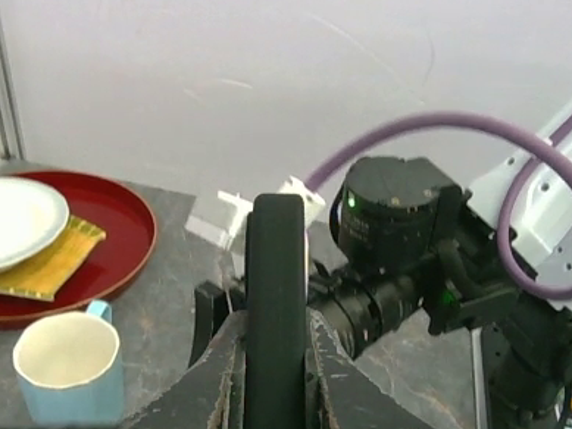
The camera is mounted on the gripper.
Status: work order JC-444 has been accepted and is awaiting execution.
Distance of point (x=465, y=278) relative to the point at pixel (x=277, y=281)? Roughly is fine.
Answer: About 28 centimeters.
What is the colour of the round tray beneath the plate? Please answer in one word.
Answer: Red
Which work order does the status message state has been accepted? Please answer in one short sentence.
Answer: The accepted work order is JC-444.
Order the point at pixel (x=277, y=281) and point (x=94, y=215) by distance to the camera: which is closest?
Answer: The point at pixel (x=277, y=281).
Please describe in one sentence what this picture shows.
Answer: The picture shows a grey surface holding a cup and a round tray with a plate and a yellow cloth-like item on it, alongside a black robotic arm with a purple cable, while a dark upright object stands in the foreground.
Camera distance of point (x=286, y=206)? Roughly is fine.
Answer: About 13 centimeters.
